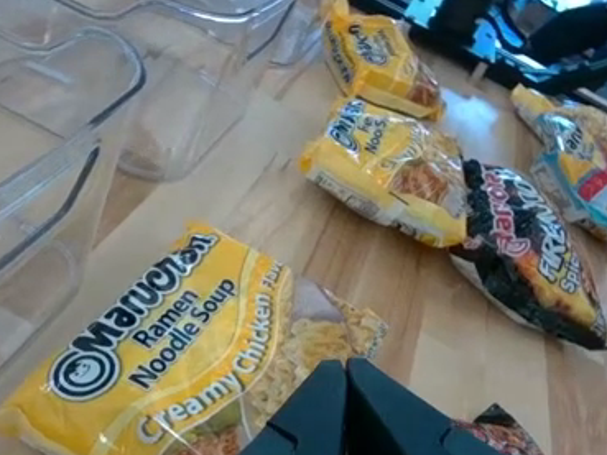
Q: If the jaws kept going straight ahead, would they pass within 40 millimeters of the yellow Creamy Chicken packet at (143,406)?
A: No.
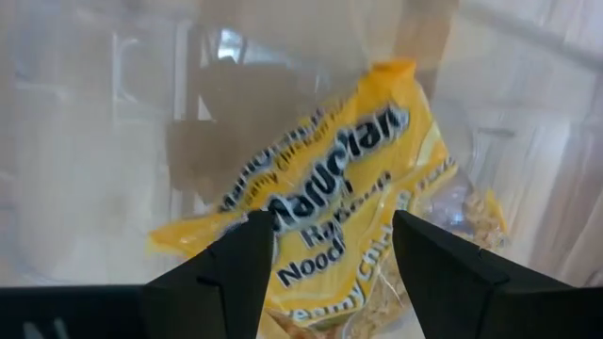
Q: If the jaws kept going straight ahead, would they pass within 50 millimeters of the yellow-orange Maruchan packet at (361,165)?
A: Yes.
